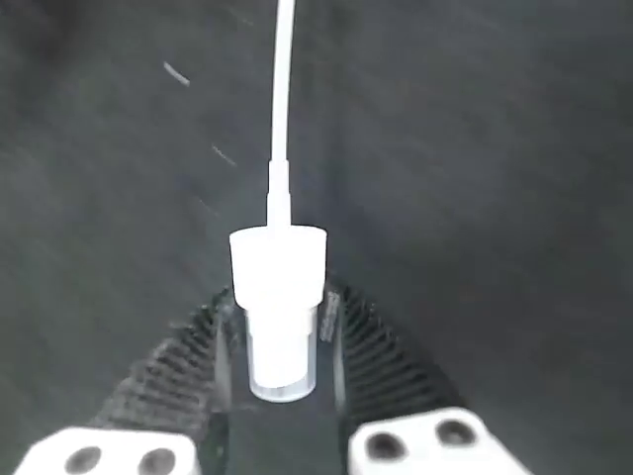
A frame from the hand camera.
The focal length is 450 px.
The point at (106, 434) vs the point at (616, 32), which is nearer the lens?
The point at (106, 434) is the nearer one.

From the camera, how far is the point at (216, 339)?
Close to 104 millimeters.

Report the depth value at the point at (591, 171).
The camera is 136 millimeters from the point at (591, 171).

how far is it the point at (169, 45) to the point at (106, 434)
Close to 99 millimeters.

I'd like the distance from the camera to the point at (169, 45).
The depth is 125 millimeters.

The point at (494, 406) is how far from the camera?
About 154 millimeters.

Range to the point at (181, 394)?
90 millimeters, roughly.

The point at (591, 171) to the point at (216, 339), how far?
Roughly 119 millimeters in a straight line.

